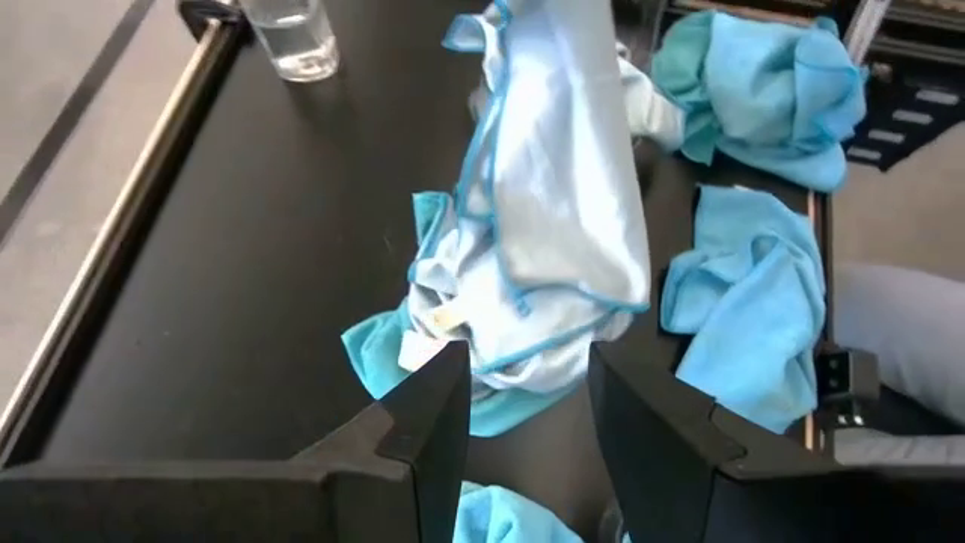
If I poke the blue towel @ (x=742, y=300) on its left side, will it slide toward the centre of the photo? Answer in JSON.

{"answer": "no"}

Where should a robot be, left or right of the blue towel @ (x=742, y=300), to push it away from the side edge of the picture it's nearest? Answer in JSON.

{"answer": "right"}

